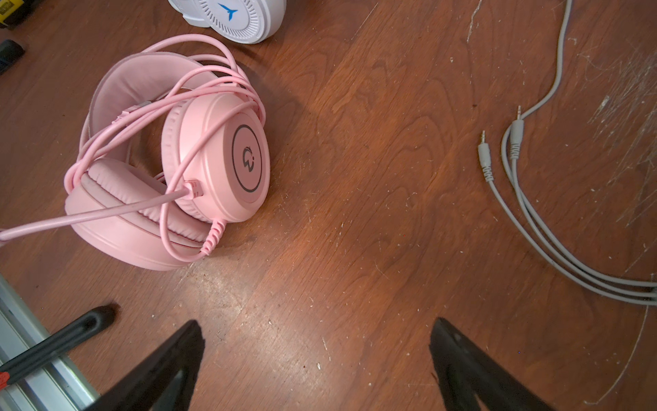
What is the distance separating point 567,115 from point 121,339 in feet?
1.604

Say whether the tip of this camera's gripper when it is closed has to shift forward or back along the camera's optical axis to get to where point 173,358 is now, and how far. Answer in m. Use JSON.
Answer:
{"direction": "back", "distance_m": 0.022}

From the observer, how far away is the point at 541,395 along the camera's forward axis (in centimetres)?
18.7

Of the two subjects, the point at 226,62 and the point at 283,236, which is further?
the point at 226,62

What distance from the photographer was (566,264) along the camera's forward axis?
19.8 cm

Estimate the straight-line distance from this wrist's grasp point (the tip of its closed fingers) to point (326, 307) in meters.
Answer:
0.132

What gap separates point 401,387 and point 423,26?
1.113 ft

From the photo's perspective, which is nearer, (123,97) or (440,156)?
(440,156)

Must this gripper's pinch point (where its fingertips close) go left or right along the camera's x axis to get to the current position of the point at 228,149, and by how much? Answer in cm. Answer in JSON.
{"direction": "left", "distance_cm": 6.0}

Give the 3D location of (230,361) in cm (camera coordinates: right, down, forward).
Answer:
(-8.0, 14.4, 22.1)

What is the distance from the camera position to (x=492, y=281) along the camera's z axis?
20.5 cm

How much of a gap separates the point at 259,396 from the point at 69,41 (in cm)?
48.0

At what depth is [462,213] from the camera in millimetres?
217

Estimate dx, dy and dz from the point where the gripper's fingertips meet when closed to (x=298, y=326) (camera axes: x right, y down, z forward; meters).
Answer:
(-0.015, 0.061, 0.124)

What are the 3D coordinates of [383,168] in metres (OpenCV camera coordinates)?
(0.069, -0.030, 0.233)

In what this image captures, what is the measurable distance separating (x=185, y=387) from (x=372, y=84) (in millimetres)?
268

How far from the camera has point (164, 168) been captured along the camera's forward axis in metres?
0.158

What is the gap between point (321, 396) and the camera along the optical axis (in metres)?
0.206

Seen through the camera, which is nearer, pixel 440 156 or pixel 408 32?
pixel 440 156

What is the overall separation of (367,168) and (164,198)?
176 millimetres

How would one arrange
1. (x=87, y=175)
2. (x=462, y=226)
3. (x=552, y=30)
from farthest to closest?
(x=552, y=30), (x=462, y=226), (x=87, y=175)

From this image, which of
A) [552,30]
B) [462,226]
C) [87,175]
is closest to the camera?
[87,175]

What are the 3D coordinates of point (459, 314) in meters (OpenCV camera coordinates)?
(0.128, 0.095, 0.204)

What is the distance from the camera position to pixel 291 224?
0.235 metres

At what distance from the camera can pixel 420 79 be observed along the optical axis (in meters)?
0.244

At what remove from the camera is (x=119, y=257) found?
0.518ft

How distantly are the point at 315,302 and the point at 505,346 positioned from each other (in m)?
0.166
